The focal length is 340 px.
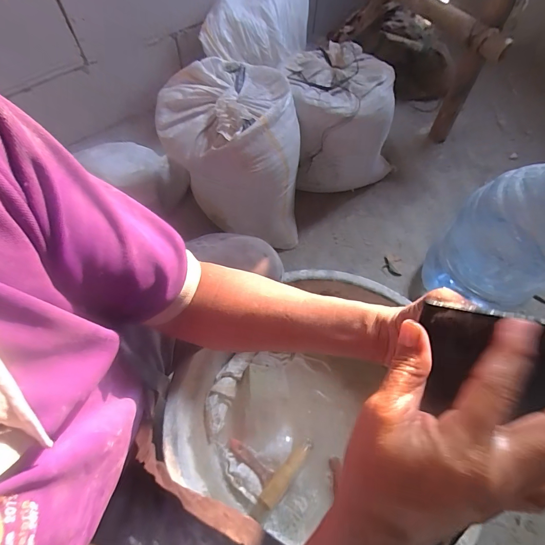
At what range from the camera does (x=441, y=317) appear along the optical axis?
0.219 meters

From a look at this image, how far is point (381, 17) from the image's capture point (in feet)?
3.295

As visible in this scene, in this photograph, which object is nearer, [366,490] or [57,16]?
[366,490]

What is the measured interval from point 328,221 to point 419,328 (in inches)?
31.34

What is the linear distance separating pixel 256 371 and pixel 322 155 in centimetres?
55.3

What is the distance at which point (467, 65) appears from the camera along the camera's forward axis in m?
0.895

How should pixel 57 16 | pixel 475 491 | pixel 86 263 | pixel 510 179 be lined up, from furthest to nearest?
pixel 57 16, pixel 510 179, pixel 86 263, pixel 475 491

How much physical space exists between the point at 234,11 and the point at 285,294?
3.064 ft

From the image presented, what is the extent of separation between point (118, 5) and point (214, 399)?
0.988 metres

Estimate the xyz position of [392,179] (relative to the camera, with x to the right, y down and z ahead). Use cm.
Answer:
(37.4, -29.1, 106.9)

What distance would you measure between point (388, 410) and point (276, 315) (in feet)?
0.555

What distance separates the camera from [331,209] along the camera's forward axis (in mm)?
1008

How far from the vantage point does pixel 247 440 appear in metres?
0.668

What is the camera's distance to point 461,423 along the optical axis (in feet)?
0.604

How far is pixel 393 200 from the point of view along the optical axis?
3.382ft

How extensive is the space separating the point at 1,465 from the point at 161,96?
693 millimetres

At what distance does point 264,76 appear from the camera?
743 millimetres

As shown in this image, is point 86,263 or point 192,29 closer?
point 86,263

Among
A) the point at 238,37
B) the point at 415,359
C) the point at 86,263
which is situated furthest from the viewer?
the point at 238,37

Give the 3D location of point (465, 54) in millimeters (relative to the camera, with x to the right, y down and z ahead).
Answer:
(492, -554, 872)

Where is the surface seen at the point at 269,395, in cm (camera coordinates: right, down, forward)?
(-0.7, 25.4, 70.8)

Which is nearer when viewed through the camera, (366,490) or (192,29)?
(366,490)

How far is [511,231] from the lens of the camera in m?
0.650
